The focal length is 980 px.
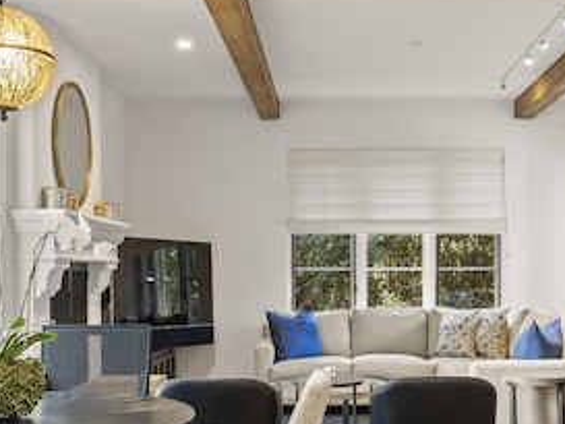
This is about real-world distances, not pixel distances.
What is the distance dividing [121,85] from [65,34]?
185 centimetres

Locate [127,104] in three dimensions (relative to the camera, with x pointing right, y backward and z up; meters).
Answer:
(-1.44, -9.35, 1.00)

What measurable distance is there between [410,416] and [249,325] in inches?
169

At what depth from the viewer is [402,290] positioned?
9223mm

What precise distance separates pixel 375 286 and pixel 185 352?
74.4 inches

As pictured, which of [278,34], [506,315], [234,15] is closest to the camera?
[234,15]

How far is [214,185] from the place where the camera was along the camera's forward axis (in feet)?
30.5

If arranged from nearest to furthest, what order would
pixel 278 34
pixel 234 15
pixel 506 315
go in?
pixel 234 15
pixel 278 34
pixel 506 315

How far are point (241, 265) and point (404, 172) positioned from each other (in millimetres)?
1776

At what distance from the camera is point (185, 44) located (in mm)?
6928

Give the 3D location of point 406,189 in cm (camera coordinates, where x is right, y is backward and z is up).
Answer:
(118, -919, 21)

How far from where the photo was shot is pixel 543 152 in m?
9.18

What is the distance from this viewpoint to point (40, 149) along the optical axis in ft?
20.8

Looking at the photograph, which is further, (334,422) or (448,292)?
(448,292)

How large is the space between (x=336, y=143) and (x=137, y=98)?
1.87 metres

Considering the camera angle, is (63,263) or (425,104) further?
(425,104)

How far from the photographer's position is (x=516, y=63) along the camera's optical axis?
745 cm

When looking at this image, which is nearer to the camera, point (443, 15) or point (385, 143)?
point (443, 15)

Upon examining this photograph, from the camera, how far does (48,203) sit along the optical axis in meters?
6.18

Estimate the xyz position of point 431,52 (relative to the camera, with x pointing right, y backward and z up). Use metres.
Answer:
(1.09, -7.16, 1.16)

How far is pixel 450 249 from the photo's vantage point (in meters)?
9.24

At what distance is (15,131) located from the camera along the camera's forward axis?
612 cm

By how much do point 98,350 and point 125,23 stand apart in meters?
2.94
